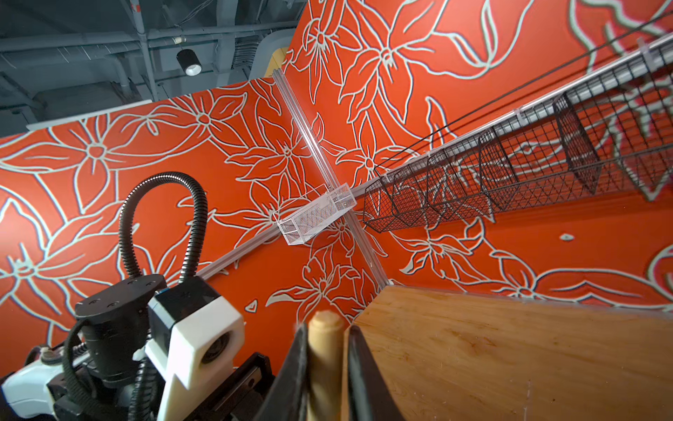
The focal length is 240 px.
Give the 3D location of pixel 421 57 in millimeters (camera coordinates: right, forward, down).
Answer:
(209, 533, -313)

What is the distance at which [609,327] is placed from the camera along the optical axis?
0.425 meters

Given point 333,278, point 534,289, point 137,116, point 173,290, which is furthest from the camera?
point 333,278

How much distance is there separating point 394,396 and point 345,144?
0.684 metres

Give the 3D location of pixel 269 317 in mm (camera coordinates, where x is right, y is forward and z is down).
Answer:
(-198, 776, 344)

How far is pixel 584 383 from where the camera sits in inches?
14.71

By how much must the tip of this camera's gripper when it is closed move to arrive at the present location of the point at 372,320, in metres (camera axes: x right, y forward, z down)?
(0.150, 0.721, 0.320)

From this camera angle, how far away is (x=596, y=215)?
1.423 ft

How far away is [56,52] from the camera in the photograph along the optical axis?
1722mm

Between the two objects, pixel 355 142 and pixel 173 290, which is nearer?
pixel 173 290

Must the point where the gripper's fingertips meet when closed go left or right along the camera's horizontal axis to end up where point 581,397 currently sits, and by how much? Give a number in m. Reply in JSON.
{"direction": "right", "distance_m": 0.385}

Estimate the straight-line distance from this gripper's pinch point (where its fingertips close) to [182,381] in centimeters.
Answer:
8.9

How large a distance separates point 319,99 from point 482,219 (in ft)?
2.064

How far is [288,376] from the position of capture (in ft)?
0.224

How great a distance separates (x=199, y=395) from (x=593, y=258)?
67.7 cm

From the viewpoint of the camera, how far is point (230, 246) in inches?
29.78

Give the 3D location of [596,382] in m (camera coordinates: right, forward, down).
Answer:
(0.417, 0.367, 0.257)

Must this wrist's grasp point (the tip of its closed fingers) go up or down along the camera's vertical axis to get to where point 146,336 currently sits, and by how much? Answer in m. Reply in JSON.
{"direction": "down", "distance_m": 0.046}

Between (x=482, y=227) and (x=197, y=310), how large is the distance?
0.663 m

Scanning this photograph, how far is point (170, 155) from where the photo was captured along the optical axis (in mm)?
716

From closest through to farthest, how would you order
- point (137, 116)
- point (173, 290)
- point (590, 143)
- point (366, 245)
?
1. point (173, 290)
2. point (590, 143)
3. point (137, 116)
4. point (366, 245)

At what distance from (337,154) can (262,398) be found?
78.6 centimetres

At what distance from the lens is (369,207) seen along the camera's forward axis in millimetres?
881

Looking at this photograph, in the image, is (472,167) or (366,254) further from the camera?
(366,254)

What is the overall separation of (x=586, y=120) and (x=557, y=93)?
0.203 feet

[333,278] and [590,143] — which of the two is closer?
[590,143]

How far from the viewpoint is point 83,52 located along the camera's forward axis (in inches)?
71.15
